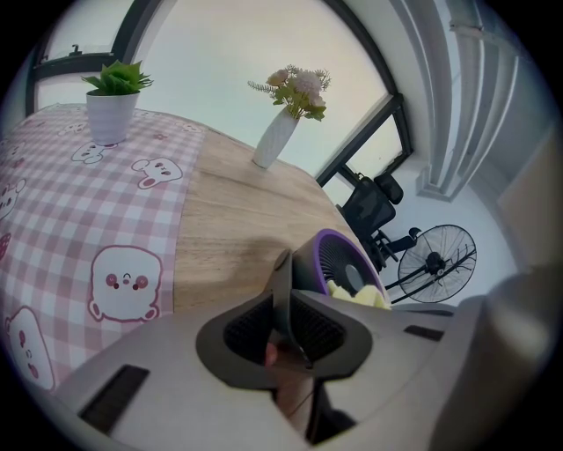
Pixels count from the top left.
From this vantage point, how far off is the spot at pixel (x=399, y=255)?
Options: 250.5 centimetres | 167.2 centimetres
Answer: 167.2 centimetres
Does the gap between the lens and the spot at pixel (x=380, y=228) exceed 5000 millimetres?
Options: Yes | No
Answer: No
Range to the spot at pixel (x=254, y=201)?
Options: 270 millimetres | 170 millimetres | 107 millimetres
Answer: 270 millimetres
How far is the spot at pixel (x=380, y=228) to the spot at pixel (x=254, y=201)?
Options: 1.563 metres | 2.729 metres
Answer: 2.729 metres
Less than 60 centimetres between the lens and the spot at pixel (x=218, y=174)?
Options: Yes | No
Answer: Yes
